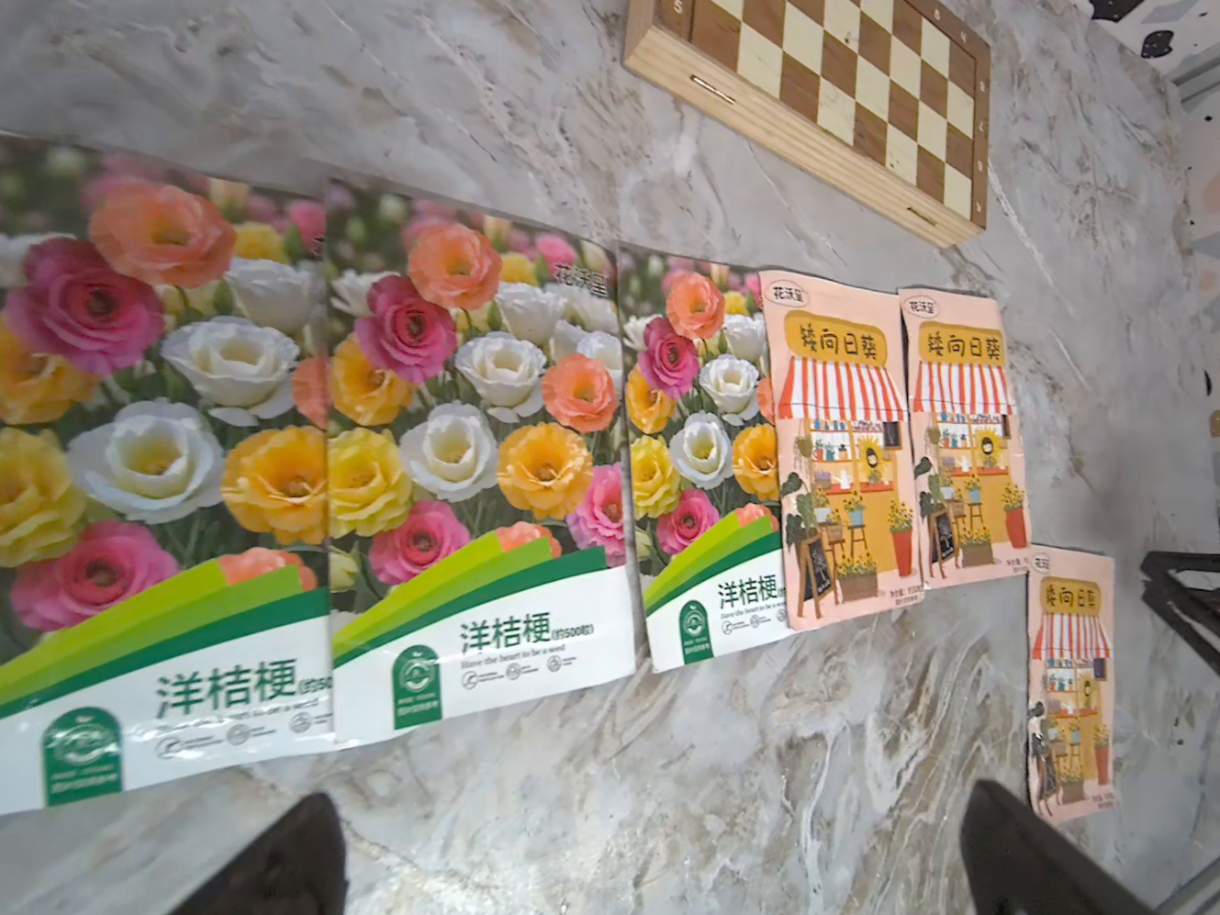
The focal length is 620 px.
Does the flower packet at pixel x=480, y=581 have a width larger than 0.27 m?
Answer:
no
How far back from the lens is the chessboard at pixel x=787, y=30? Answer in m. Roughly is fine. Number only.
Answer:
0.30
